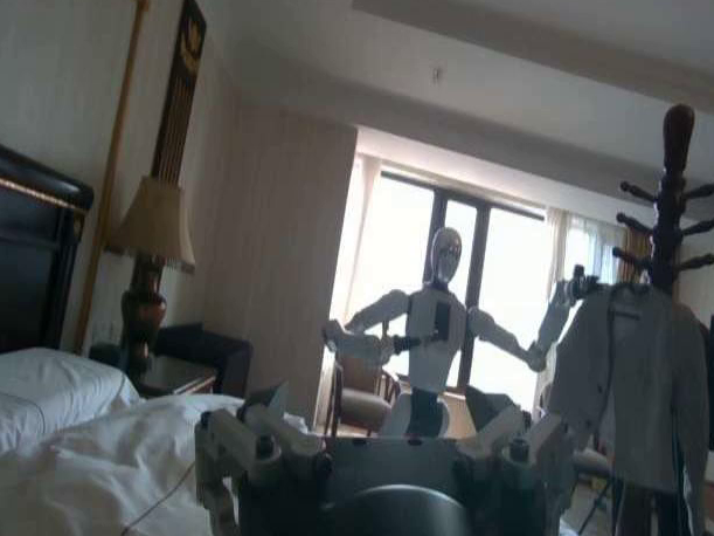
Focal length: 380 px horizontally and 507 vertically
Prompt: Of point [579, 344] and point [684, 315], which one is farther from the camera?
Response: Point [579, 344].

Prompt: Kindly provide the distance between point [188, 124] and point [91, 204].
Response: About 3.6 feet.

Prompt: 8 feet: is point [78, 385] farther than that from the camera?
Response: No.

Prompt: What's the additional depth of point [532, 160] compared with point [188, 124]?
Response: About 3.0 feet.

